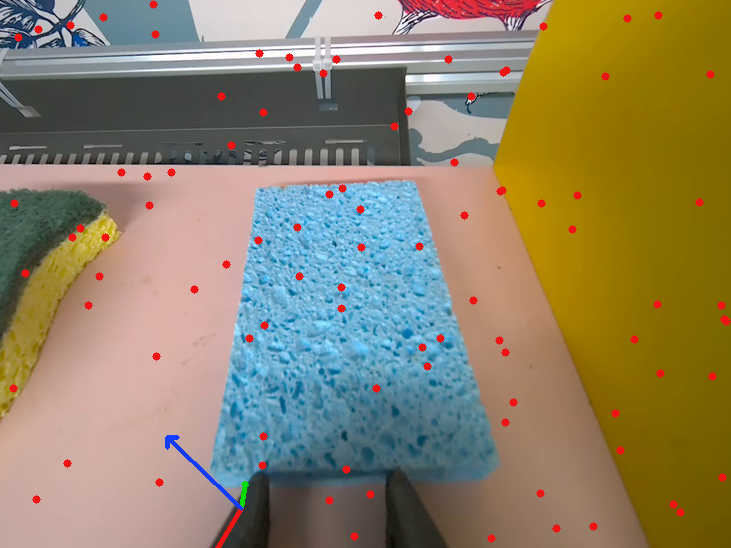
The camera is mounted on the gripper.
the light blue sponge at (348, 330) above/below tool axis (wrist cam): 22 mm up
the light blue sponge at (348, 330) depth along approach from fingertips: 37 mm
